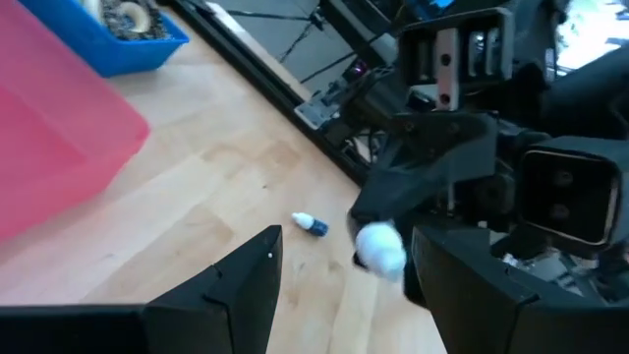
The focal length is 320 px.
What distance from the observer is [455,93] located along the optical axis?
0.165m

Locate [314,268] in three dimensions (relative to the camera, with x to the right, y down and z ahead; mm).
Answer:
(-3, 101, 367)

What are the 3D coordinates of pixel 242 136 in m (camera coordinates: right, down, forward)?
(-0.103, -0.062, 0.440)

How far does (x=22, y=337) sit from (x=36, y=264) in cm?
22.3

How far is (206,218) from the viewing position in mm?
313

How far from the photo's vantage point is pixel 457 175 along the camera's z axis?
15.0 cm

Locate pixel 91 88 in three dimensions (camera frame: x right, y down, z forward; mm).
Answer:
(-176, -73, 247)

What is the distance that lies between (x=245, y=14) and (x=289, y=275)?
352.1 cm

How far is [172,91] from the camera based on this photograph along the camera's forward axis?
40.2 centimetres

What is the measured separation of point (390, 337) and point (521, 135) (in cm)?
29.5

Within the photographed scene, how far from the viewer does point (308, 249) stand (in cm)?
38.1

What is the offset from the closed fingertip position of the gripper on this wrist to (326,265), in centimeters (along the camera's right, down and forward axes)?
(0.2, 8.2, 27.5)

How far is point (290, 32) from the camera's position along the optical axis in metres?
3.832

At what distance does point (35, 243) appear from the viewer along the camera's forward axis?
0.686ft

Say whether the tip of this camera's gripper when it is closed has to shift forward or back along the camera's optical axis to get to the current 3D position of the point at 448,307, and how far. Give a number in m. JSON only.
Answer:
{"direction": "back", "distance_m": 0.026}

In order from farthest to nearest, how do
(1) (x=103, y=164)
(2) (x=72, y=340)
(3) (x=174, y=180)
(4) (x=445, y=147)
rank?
(3) (x=174, y=180)
(1) (x=103, y=164)
(4) (x=445, y=147)
(2) (x=72, y=340)

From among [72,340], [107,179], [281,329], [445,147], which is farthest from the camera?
[281,329]

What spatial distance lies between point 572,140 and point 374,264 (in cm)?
12.8

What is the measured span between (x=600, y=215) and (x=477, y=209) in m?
0.052

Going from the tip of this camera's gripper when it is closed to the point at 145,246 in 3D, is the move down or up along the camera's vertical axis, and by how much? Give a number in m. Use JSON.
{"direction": "down", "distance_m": 0.033}

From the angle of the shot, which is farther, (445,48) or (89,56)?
(89,56)

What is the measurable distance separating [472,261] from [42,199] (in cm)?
23.2

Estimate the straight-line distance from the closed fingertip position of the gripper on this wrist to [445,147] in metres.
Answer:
0.082

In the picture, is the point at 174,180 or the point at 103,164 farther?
the point at 174,180

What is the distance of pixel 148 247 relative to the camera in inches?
10.12

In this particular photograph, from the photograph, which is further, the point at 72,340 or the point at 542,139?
the point at 542,139

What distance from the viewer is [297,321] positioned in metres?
0.306
